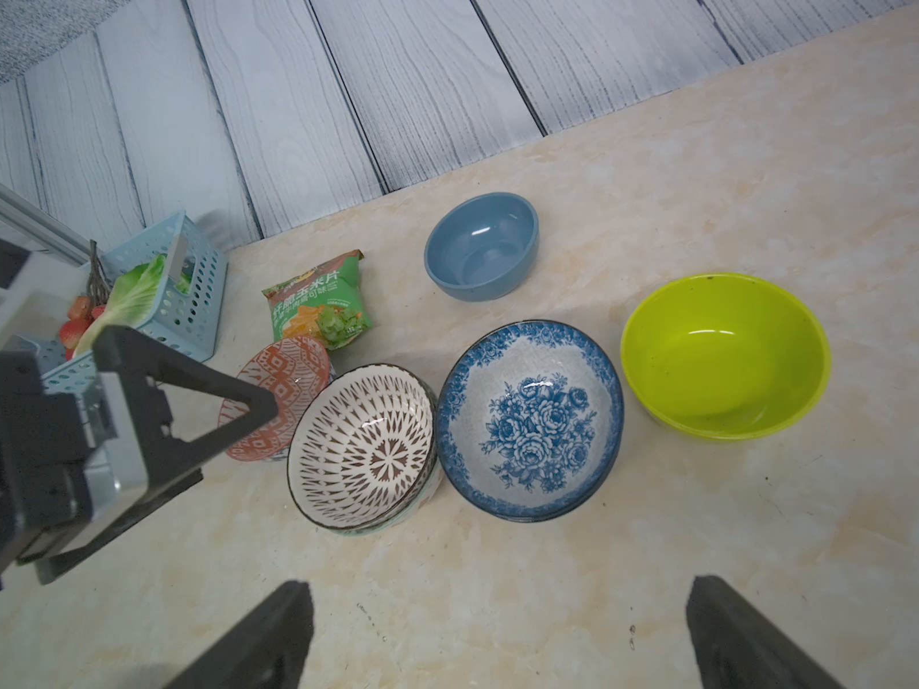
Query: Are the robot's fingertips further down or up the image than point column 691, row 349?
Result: down
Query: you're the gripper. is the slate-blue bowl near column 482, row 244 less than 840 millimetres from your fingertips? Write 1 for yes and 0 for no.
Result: 1
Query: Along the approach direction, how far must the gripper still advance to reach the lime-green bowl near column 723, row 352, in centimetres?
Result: 18.6
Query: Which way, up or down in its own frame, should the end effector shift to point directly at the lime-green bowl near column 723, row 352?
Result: down
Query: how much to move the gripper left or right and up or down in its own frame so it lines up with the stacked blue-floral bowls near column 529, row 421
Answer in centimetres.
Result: 2.3 to the right and 7.0 down
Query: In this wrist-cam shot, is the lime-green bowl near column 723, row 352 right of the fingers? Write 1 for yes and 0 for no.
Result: 1
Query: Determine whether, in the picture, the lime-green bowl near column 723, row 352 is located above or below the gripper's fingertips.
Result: above
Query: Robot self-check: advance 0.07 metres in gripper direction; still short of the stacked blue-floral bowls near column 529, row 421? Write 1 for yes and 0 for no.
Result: 1
